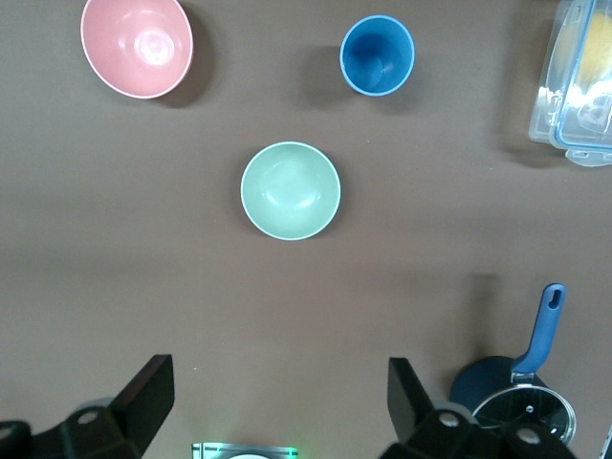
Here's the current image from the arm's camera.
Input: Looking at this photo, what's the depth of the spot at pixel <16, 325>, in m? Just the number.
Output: 0.621
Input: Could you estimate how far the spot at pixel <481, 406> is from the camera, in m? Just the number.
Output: 0.558
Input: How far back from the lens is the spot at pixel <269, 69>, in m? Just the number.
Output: 0.511
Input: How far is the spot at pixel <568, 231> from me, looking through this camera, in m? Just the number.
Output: 0.576
